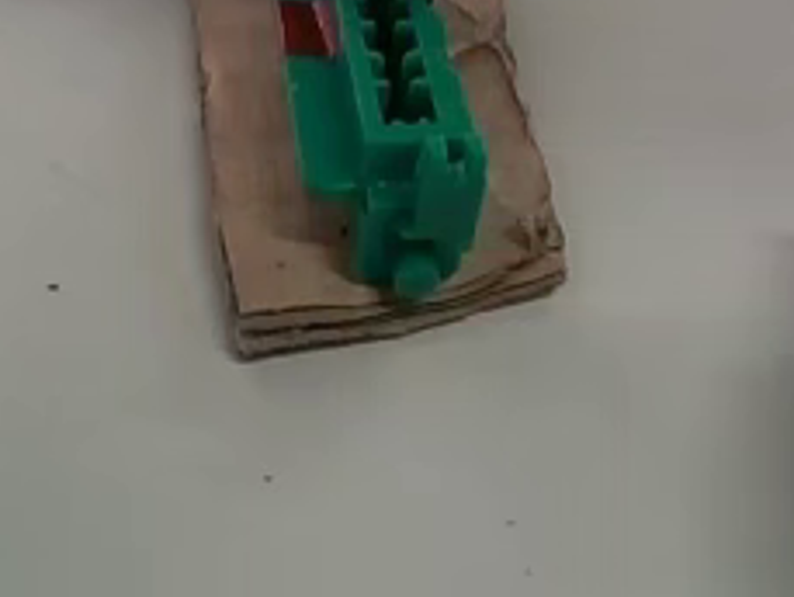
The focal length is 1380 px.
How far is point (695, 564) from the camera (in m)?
0.093
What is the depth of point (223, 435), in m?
0.100
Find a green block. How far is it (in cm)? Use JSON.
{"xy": [386, 137], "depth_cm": 9.8}
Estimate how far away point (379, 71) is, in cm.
10.6
